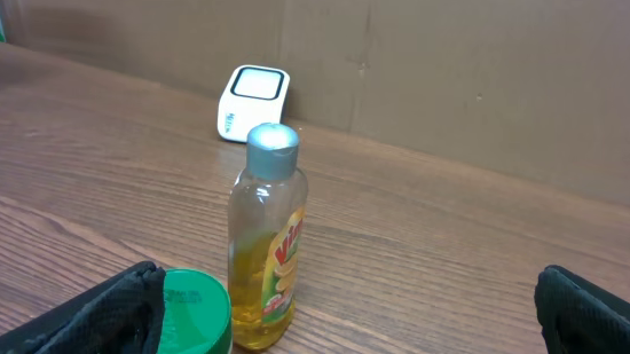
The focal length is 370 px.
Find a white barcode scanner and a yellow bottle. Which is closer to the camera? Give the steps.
White barcode scanner: at (253, 96), depth ≈ 55.2 cm
Yellow bottle: at (272, 187), depth ≈ 22.3 cm
Comparison: 22.3 < 55.2
Closer to the camera: yellow bottle
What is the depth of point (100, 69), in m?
0.748
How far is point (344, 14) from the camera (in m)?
0.590
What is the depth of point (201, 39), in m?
0.679
